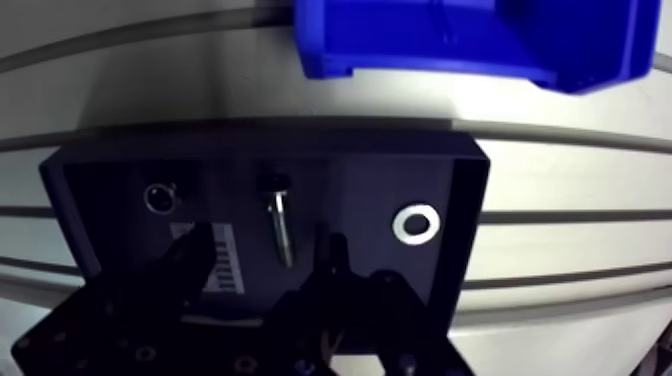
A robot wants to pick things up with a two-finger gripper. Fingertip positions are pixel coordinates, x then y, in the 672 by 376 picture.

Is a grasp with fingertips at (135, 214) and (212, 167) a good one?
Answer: Yes

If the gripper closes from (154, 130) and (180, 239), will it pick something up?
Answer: No

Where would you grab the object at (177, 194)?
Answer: [[140, 187], [198, 185]]

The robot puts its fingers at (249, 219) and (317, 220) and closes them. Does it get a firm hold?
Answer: Yes

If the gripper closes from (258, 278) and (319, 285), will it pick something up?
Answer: No

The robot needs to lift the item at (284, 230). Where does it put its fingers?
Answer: [[250, 223], [317, 224]]

